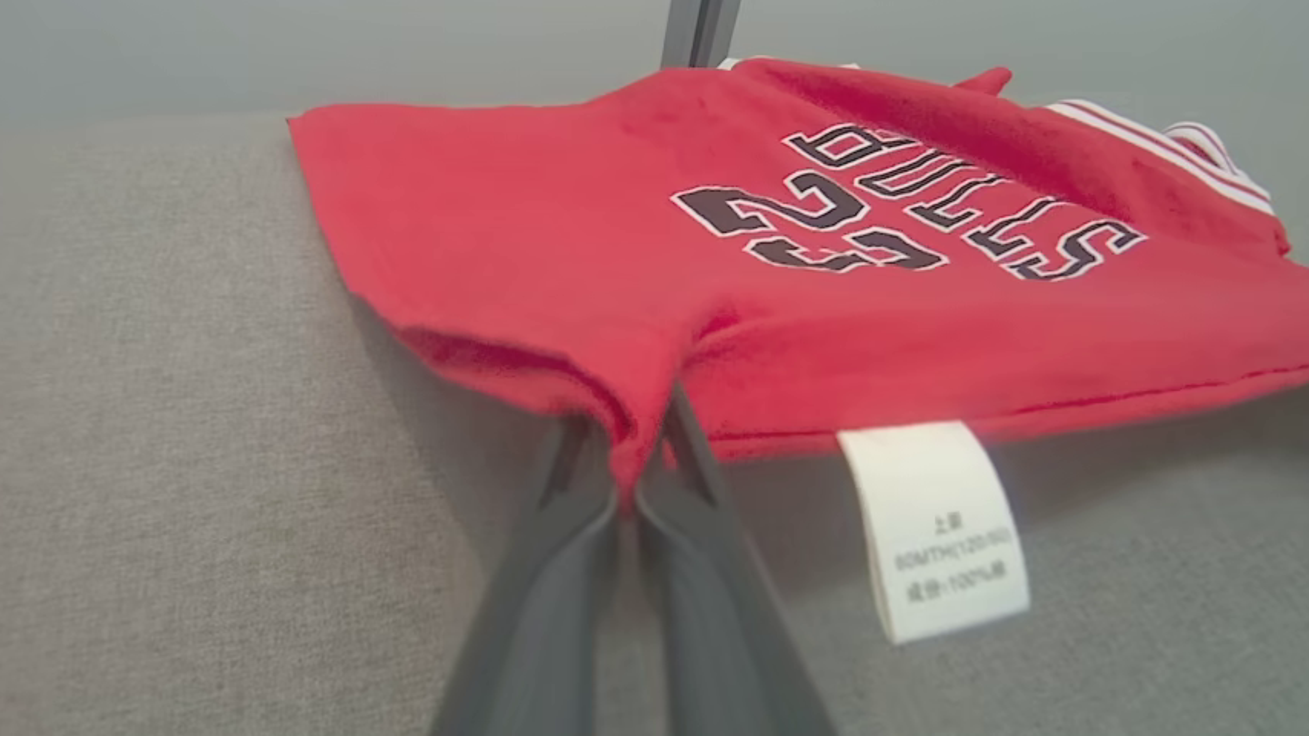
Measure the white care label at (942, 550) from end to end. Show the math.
Actual span ≈ 3.1 cm
Edge pixels: (915, 426), (960, 628)
Span in pixels = sqrt((960 - 915)^2 + (628 - 426)^2) = 207 px
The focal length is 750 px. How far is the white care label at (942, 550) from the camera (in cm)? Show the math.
Depth = focal length * actual span / span in pixels = 750 * 3.1 / 207 = 11.2 cm
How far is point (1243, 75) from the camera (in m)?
0.89
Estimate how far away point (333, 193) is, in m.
0.29
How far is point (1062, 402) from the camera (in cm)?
14.8
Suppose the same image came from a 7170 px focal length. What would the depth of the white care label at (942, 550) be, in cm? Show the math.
Depth = focal length * actual span / span in pixels = 7170 * 3.1 / 207 = 107.4 cm
